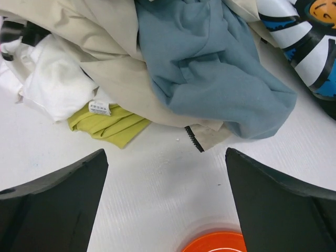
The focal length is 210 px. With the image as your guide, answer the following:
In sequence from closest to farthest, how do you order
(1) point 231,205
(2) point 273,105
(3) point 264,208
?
(3) point 264,208, (2) point 273,105, (1) point 231,205

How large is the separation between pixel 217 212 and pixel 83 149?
0.223m

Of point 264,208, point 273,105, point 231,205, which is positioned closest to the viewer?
point 264,208

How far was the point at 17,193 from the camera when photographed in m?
0.069

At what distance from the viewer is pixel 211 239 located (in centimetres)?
25.3

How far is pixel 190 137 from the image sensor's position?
0.978 ft

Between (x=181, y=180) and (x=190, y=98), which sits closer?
(x=190, y=98)

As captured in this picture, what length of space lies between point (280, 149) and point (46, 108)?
1.053 ft

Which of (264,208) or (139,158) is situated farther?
(139,158)

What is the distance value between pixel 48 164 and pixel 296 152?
0.372 m

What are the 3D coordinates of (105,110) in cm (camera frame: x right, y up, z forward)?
(-8.5, 2.5, 27.5)

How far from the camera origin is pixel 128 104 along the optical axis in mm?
237

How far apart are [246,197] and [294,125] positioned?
0.212m

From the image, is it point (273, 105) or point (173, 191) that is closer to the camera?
point (273, 105)

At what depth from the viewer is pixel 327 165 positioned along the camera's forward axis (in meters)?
0.260

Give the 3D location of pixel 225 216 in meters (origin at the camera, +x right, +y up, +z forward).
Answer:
(0.075, -0.116, 0.269)

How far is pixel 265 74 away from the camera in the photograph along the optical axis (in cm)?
21.3

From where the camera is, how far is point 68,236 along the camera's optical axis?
0.090 meters

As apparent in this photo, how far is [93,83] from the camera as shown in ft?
0.873

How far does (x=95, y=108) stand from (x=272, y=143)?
244 mm

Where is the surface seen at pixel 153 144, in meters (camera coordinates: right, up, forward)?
(-0.022, -0.023, 0.306)

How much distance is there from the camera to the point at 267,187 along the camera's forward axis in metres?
0.089

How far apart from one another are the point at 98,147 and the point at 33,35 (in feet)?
0.574
